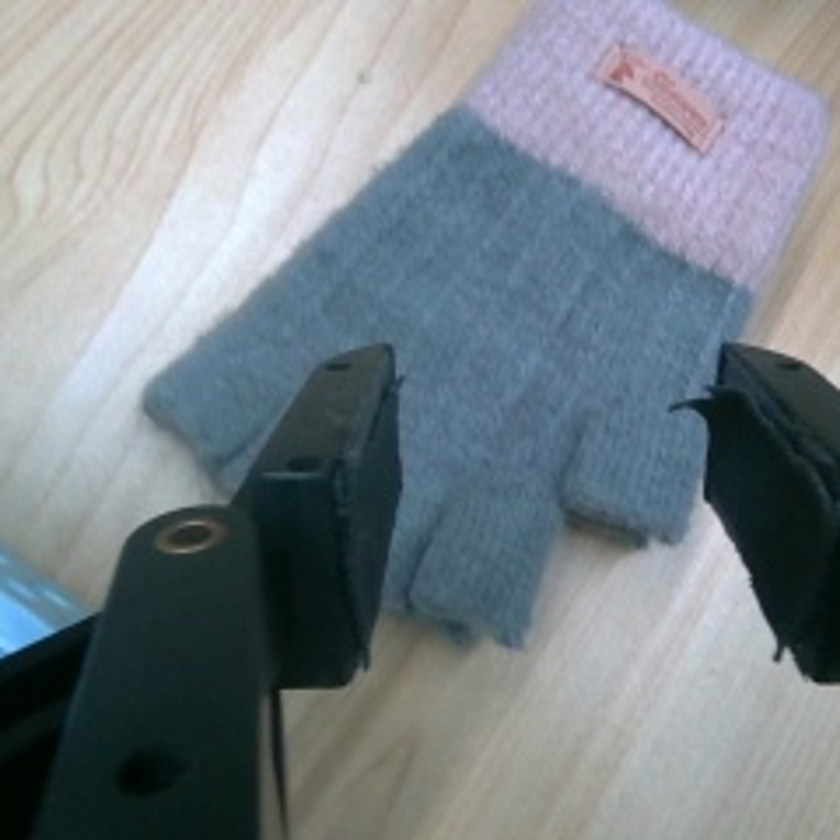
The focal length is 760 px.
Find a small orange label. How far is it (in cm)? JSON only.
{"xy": [663, 96], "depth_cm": 17.4}
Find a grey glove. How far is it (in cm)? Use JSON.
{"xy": [519, 351], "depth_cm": 18.7}
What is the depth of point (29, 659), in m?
0.068
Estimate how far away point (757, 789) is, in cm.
17.1
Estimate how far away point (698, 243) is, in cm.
17.7
